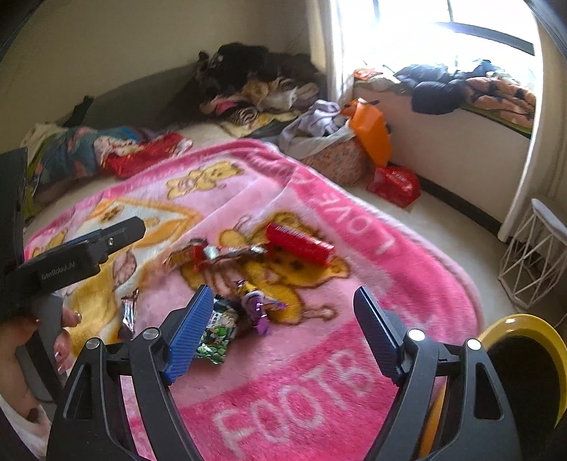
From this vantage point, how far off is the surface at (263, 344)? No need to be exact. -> 20 centimetres
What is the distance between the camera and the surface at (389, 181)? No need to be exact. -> 126 centimetres
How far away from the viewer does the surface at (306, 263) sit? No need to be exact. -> 28 centimetres
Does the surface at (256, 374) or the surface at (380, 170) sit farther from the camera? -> The surface at (380, 170)
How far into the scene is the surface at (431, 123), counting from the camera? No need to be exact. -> 105 centimetres
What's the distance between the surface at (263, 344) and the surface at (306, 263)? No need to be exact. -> 12 centimetres
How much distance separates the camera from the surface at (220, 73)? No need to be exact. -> 129 centimetres
